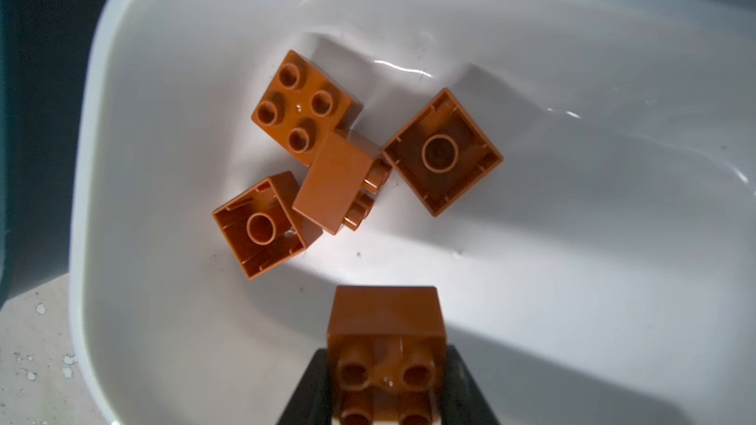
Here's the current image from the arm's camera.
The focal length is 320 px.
1. If the goal is to get the white tub at pixel (624, 270) nearer the photo's vertical midline, should I tap its left or right side?
Right.
2. Does the left half of the photo contain less or more of the white tub at pixel (624, 270) than the right half?
Less.
